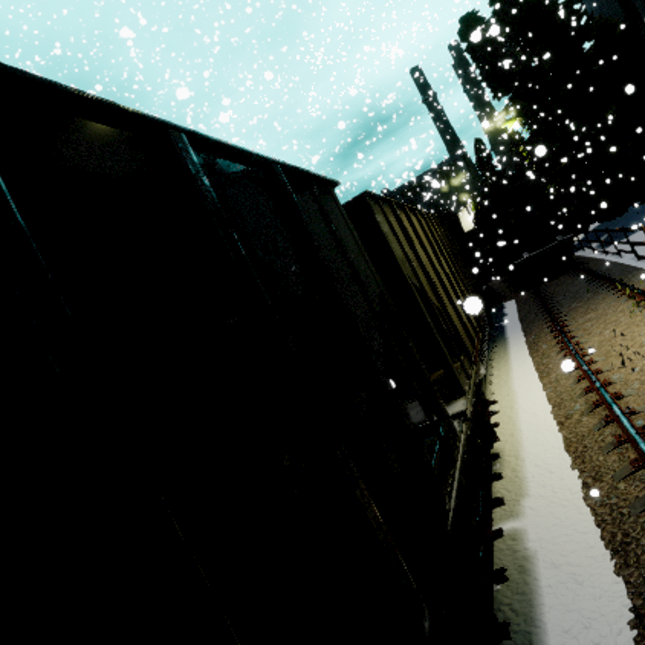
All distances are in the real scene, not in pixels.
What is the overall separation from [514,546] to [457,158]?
67.8 meters

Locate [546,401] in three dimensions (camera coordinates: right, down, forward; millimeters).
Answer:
(4204, 1448, 8817)

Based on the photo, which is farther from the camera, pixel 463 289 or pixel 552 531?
pixel 463 289

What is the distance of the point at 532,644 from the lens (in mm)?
3912

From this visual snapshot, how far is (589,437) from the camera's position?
261 inches

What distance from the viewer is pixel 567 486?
5.84 meters

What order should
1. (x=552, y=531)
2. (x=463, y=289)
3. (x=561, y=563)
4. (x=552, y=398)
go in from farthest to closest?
(x=463, y=289) → (x=552, y=398) → (x=552, y=531) → (x=561, y=563)

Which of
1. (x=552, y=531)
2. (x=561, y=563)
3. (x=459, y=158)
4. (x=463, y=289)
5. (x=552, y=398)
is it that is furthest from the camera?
(x=459, y=158)

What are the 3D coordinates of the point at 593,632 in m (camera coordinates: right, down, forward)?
(2.17, 2.44, 3.80)

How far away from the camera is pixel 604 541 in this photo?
4691 mm

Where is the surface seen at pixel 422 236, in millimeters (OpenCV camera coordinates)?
(1997, -1701, 9317)

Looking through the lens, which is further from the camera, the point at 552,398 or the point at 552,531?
the point at 552,398

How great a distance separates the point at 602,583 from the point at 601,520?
36.1 inches

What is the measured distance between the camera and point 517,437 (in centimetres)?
774

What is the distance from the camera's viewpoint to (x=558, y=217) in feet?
73.4

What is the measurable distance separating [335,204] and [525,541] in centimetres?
409

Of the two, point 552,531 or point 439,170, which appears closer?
point 552,531

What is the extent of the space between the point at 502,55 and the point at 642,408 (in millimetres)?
29285

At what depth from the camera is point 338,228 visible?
14.8 ft

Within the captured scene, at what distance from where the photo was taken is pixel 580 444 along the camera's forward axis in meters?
6.65

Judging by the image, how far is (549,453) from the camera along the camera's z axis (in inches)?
270

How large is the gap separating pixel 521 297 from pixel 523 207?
15.0 ft

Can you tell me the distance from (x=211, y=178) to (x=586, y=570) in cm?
468
